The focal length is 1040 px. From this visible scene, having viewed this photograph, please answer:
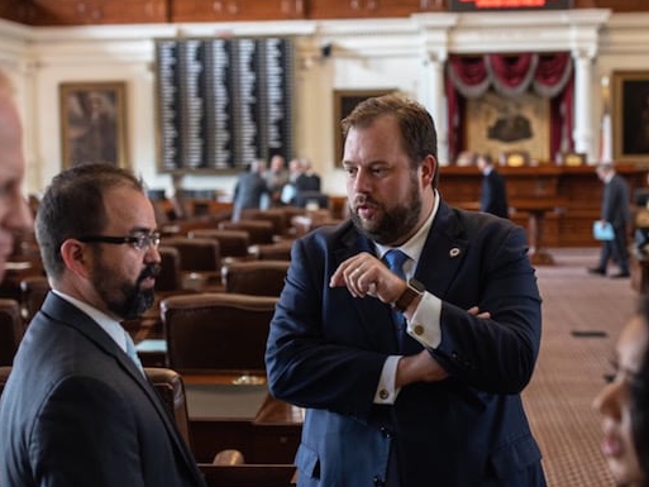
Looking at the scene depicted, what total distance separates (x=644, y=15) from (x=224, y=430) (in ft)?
55.7

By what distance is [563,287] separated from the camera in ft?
40.9

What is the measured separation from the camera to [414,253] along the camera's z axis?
234 cm

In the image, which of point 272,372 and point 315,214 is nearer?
point 272,372

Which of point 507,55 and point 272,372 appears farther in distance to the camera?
point 507,55

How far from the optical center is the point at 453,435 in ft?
7.23

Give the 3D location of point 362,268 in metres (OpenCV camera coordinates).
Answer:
(0.07, 0.05, 2.03)

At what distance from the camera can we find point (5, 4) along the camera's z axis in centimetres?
1835

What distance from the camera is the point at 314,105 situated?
64.7 ft

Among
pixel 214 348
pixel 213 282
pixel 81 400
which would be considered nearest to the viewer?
pixel 81 400

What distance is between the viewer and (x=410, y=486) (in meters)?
2.17

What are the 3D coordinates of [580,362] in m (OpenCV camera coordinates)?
(2.04, 0.95, 8.39)

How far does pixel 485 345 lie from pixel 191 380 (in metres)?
2.43

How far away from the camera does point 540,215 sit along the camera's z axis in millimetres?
16412

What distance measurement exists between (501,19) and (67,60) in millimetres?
8156

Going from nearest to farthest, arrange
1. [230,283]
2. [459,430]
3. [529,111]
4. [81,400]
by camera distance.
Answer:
[81,400]
[459,430]
[230,283]
[529,111]

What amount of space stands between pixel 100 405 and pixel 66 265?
34 centimetres

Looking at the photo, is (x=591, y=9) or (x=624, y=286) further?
(x=591, y=9)

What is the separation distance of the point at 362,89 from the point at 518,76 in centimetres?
289

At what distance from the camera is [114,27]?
1938 cm

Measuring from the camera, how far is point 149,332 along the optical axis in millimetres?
5507

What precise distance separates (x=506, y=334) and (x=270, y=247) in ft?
15.8

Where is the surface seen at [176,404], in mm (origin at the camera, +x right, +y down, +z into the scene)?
(-359, 389, 2544)
